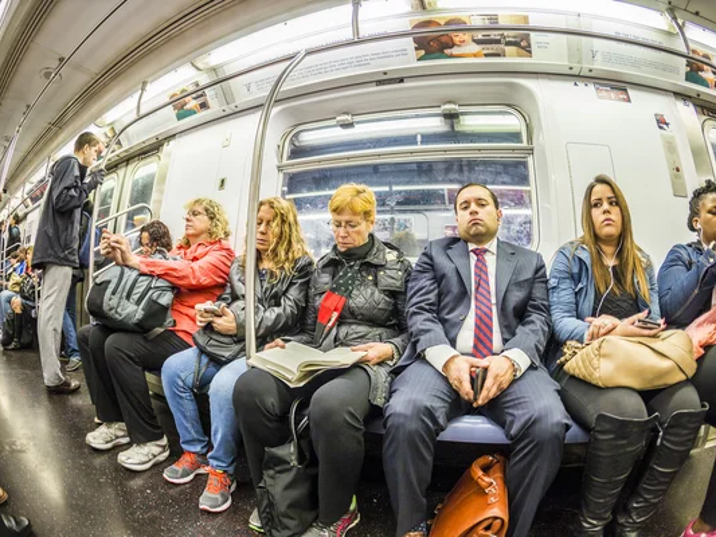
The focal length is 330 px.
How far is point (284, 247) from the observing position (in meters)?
1.80

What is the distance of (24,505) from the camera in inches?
54.1

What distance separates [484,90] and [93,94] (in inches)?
91.3

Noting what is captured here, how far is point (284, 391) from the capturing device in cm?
130

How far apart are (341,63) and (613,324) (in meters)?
1.95

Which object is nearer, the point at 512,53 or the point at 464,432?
the point at 464,432

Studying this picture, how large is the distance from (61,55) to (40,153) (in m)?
0.82

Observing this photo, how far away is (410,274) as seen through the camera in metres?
1.65

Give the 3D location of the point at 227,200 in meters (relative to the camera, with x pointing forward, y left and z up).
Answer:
(2.11, 0.82, 0.43)

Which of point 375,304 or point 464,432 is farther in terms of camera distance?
point 375,304

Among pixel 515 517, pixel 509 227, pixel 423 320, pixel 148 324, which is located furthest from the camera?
pixel 509 227

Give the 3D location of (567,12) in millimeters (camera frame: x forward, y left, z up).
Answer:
(1579, -1037, 1261)

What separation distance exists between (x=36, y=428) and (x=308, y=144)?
249cm

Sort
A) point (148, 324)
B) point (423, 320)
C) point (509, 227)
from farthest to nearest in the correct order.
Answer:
point (509, 227)
point (148, 324)
point (423, 320)

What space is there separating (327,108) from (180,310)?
157 cm

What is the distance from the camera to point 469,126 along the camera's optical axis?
2.35 m

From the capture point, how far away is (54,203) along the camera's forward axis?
2293 mm

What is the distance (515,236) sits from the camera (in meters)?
2.25

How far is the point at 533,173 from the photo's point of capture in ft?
7.23

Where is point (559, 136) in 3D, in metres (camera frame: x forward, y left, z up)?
(2.07, -1.31, 0.86)

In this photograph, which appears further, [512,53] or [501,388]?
[512,53]

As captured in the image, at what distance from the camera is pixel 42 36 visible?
154 centimetres

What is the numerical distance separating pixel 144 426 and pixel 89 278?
4.32 feet
